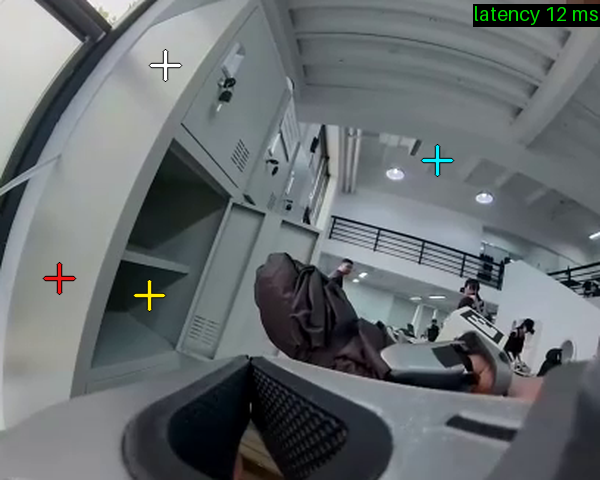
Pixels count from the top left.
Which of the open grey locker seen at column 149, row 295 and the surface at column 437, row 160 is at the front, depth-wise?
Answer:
The open grey locker seen at column 149, row 295.
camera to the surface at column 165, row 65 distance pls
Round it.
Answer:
34 cm.
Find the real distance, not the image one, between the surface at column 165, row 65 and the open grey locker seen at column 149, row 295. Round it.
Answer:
59 cm.
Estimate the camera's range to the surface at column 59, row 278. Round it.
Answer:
24 cm.
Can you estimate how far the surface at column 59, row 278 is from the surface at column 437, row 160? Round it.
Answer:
653 cm.
